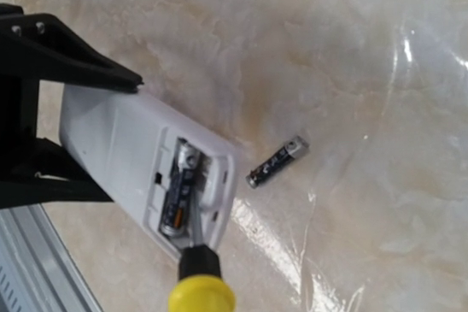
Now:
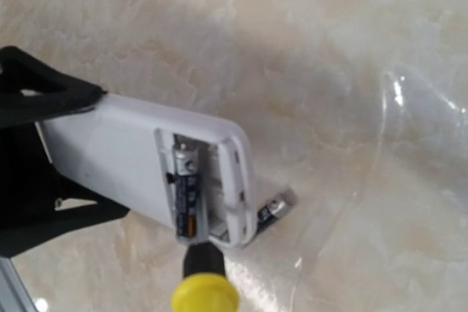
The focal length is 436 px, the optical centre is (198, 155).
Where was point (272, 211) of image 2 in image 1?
[290, 151]
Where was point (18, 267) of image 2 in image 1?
[48, 210]
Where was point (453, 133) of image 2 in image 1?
[456, 84]
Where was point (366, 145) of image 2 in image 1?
[377, 93]
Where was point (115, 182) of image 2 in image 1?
moved
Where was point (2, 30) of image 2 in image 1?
out of view
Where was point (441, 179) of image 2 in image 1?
[445, 126]
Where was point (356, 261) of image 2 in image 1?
[365, 198]
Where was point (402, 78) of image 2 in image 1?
[412, 32]
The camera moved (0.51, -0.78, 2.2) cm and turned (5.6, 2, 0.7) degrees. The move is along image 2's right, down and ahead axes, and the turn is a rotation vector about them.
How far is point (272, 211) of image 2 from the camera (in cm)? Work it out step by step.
In image 1: (290, 151)
Lens distortion: small
Without the rotation = (290, 151) rotated by (-5.6, -2, -0.7) degrees = (275, 193)
Disparity in y = 193 - 211 = -18 px
Pixels from centre = 193 - 155 = 38 px
Depth = (focal length * move down - pixels from centre * move ahead) / disparity = (436 * (-0.78) - 38 * 2.2) / (-18) = (-340.08 - 83.6) / (-18) = -423.68 / (-18) = 23.5 cm
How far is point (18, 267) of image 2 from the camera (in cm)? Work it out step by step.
In image 1: (48, 210)
Lens distortion: too large to triangulate
Depth ≈ 37.0 cm
